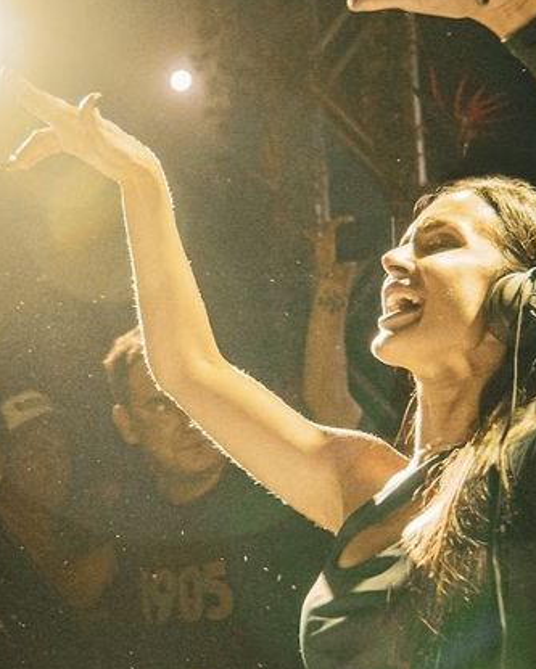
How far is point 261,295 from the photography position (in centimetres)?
497

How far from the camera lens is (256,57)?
5.19 m

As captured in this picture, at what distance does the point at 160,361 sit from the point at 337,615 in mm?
634

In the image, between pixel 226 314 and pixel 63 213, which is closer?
pixel 226 314

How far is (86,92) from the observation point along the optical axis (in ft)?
17.7

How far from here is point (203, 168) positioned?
5.36 metres

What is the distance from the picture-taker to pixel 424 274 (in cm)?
195

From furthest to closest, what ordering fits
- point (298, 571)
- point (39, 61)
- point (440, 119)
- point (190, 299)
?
point (39, 61) → point (440, 119) → point (298, 571) → point (190, 299)

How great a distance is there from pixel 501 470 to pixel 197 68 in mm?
3932

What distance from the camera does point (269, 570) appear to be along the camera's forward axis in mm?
3720

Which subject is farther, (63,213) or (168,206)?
(63,213)

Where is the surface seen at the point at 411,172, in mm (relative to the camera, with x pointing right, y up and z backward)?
(524, 590, -4684)

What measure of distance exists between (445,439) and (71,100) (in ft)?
12.2

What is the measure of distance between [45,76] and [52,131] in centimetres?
325

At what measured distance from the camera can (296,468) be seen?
212cm

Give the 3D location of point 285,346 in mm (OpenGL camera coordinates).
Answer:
(67, -45, -4787)

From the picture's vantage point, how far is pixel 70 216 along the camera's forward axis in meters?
5.87

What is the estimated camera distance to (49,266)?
5.82 metres

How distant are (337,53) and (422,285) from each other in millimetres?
3224

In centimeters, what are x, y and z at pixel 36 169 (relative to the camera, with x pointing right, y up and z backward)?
(-105, 75, -591)

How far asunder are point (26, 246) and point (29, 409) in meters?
1.27

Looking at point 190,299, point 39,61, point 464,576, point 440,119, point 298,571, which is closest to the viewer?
point 464,576

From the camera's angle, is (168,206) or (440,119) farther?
(440,119)
